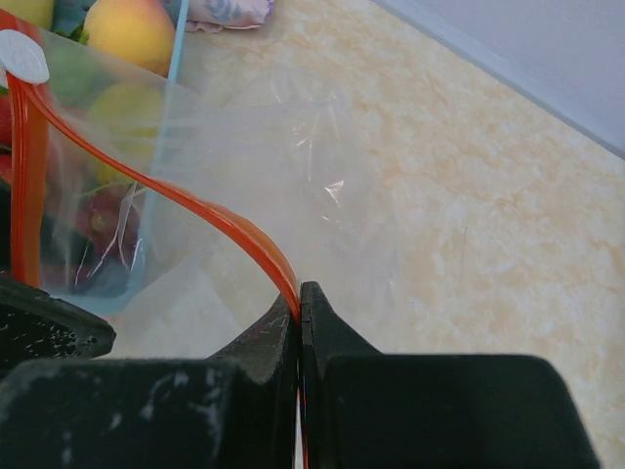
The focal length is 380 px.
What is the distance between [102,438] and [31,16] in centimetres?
40.4

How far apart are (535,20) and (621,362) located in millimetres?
430

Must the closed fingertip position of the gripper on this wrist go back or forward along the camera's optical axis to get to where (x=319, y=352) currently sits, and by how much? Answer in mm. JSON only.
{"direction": "back", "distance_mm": 68}

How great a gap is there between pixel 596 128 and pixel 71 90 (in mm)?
665

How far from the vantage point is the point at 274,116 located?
408mm

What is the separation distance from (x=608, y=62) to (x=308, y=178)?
42.2cm

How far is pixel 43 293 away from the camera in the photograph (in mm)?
120

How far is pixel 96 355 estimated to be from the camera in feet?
0.447

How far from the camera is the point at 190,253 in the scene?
13.61 inches

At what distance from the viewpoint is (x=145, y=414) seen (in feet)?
0.102

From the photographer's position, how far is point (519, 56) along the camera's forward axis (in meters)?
0.521

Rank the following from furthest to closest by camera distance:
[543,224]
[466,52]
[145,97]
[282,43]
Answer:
[466,52] > [543,224] > [282,43] > [145,97]

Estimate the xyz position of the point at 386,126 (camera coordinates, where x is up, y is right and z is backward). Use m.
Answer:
(0.130, 0.086, -0.446)

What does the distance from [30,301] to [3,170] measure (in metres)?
0.199

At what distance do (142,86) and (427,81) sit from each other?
339 millimetres

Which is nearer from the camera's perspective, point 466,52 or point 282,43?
point 282,43

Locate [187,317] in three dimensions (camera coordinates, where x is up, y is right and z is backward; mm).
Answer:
(-68, -108, -330)

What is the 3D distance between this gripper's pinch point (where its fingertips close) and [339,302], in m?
0.229

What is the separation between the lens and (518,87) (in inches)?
21.18

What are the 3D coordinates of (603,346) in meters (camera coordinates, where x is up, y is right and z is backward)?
(-0.128, 0.344, -0.448)

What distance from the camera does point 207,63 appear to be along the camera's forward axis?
0.403 meters

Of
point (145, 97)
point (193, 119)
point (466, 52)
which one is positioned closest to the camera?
point (145, 97)

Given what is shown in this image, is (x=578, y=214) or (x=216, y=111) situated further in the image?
(x=578, y=214)

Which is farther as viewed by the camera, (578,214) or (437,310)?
(578,214)

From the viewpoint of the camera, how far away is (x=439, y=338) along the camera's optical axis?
0.391 metres

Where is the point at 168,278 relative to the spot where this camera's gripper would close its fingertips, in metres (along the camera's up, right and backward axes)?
(-0.016, -0.122, -0.185)

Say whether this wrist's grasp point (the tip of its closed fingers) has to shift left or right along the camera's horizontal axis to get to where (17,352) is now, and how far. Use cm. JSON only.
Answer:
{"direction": "left", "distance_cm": 8.7}
